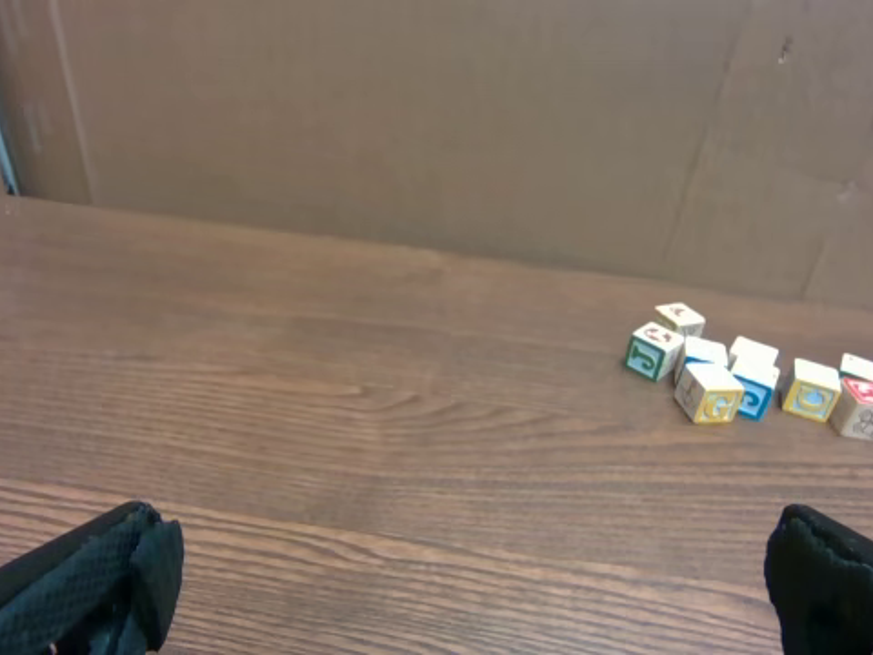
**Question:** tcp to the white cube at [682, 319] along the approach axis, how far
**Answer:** 14.2 inches

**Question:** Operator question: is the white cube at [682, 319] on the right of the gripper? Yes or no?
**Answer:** yes

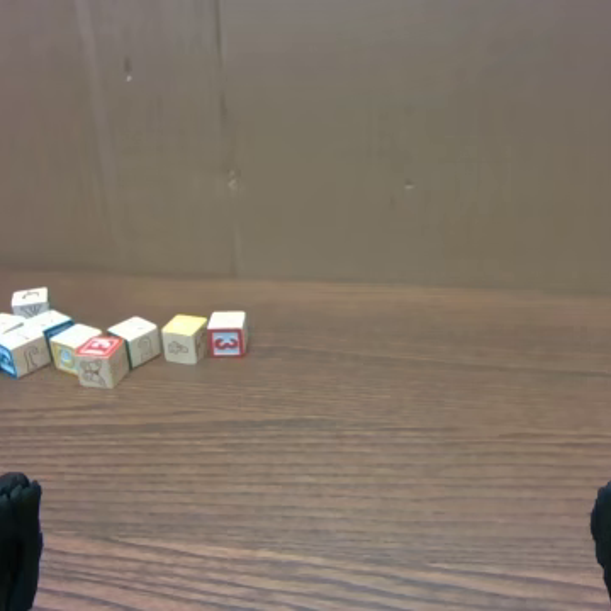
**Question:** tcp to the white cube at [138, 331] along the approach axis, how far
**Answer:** 13.4 inches

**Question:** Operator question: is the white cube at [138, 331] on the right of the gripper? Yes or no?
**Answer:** no

